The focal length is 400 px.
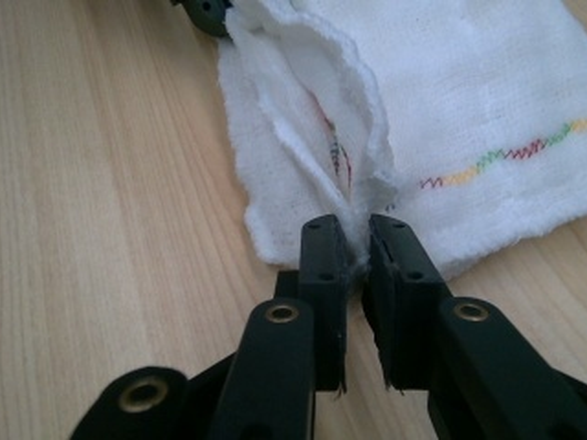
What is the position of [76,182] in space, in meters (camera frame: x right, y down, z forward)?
(-0.079, -0.014, 0.150)

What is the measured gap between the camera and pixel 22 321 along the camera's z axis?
126 millimetres

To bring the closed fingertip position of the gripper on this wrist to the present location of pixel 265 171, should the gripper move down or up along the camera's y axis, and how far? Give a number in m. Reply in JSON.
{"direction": "up", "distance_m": 0.023}

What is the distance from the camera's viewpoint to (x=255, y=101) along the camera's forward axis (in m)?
0.133

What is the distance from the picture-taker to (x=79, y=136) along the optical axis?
0.159 metres

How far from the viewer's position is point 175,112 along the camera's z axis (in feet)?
0.539

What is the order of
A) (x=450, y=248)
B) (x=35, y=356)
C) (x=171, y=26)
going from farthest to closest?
(x=171, y=26), (x=35, y=356), (x=450, y=248)

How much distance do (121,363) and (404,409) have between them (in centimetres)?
8.3

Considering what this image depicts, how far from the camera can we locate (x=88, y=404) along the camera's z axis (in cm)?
11.5

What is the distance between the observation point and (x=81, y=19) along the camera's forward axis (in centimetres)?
19.2

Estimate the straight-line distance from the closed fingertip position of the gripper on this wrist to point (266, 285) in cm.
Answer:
3.1

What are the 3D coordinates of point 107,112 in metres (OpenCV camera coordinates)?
(-0.075, -0.043, 0.165)

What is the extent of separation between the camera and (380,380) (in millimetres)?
115

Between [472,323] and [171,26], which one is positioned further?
[171,26]

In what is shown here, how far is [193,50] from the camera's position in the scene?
0.181m

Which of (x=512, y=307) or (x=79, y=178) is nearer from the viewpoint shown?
(x=512, y=307)

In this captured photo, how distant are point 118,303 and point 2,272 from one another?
0.041m

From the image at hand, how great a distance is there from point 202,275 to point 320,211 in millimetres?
49

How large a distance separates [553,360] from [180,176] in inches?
5.45

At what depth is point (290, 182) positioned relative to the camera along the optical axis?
0.375 ft

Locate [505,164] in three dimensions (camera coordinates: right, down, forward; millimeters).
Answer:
(70, -18, 127)

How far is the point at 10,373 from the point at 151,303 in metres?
0.042

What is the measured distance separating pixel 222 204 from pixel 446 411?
10.0cm

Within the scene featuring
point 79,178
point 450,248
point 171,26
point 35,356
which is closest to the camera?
point 450,248

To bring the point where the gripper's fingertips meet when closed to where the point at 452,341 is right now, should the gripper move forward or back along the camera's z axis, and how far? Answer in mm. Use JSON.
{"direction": "back", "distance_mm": 49}

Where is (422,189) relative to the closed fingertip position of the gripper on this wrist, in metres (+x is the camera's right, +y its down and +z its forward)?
(0.019, -0.017, -0.005)

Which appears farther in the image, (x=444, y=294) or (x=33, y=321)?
(x=33, y=321)
